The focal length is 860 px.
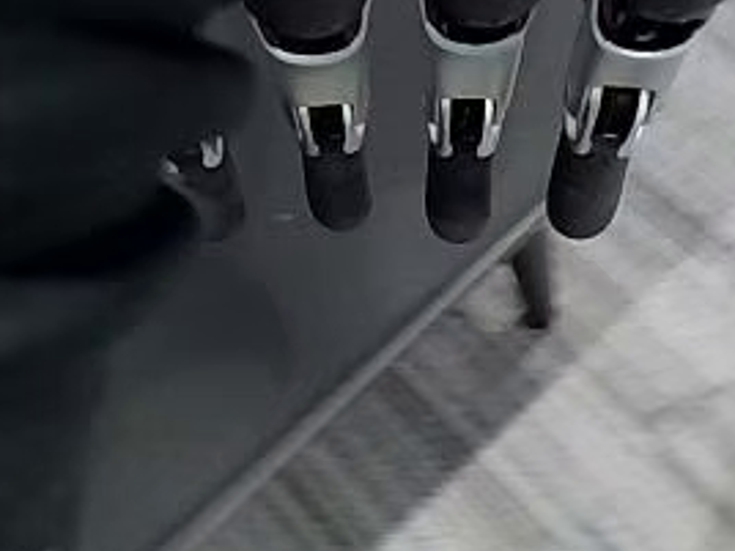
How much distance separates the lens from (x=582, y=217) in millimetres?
186

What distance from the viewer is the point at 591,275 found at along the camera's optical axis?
2.139 feet

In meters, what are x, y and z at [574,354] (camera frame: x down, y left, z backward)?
(0.059, -0.152, -0.629)

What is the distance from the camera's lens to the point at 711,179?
659 millimetres

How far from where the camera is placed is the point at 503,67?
6.28 inches

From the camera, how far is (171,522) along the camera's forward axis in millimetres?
427

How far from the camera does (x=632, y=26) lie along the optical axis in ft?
0.436

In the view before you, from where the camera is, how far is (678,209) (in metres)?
0.656

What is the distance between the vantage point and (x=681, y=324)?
0.617 metres

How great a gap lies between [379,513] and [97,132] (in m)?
0.589

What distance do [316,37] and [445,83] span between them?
0.030 m

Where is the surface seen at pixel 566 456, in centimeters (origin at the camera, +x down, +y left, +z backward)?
(12.9, -14.1, -59.9)

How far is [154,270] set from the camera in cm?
6.8

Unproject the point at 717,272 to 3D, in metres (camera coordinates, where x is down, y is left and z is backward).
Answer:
(-0.001, -0.255, -0.627)
